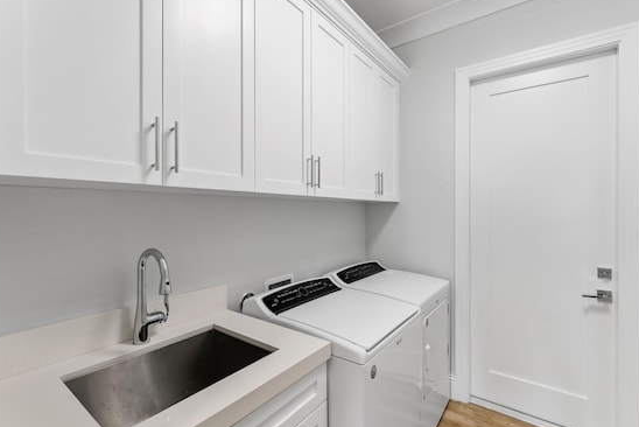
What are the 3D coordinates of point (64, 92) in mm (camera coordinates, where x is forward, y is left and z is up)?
(756, 600, 284)

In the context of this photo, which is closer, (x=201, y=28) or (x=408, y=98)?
(x=201, y=28)

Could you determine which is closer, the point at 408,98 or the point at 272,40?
the point at 272,40

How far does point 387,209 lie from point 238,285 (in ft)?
4.49

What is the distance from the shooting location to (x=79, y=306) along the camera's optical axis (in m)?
1.07

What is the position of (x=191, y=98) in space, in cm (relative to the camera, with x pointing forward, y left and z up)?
(101, 40, 36)

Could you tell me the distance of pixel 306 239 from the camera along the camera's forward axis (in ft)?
6.61

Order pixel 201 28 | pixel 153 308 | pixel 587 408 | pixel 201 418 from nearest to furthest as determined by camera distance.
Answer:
pixel 201 418
pixel 201 28
pixel 153 308
pixel 587 408

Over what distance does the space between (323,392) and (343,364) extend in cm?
13

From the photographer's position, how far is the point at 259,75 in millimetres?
1237

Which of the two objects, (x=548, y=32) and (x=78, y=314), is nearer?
(x=78, y=314)

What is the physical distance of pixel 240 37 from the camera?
3.80 feet

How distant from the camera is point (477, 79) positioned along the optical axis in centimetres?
217

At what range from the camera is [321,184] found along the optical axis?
62.9 inches

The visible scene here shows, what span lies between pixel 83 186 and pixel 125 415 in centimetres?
74

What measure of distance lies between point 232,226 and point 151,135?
71 centimetres

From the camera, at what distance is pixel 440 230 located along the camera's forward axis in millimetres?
2273

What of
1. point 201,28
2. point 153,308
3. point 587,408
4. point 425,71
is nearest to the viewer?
point 201,28

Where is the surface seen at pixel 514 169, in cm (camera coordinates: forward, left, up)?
(204, -124, 28)

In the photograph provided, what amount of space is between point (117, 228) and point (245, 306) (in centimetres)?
64

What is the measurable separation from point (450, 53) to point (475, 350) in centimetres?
204

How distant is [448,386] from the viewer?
2189 mm

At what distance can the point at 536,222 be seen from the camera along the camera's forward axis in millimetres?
1979
